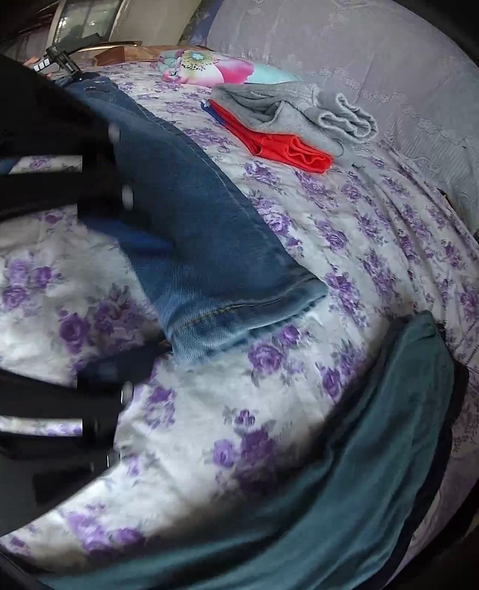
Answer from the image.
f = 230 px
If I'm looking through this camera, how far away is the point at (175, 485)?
3.1 inches
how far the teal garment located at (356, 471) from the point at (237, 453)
3.1 inches
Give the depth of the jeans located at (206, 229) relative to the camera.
5.6 inches
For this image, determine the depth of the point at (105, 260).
4.9 inches
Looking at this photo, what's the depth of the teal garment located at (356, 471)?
3.5 inches
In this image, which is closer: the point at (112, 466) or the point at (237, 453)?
the point at (112, 466)
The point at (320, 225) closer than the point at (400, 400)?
no
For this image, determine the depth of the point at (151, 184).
5.8 inches
